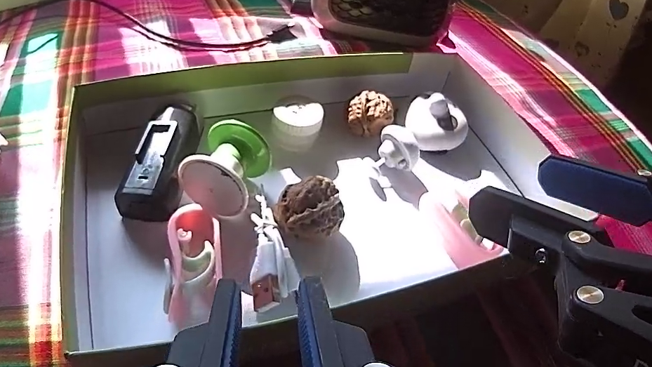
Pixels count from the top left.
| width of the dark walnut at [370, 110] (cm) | 2.7 |
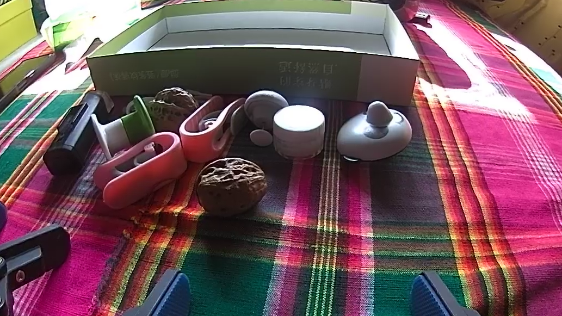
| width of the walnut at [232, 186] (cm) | 2.9 |
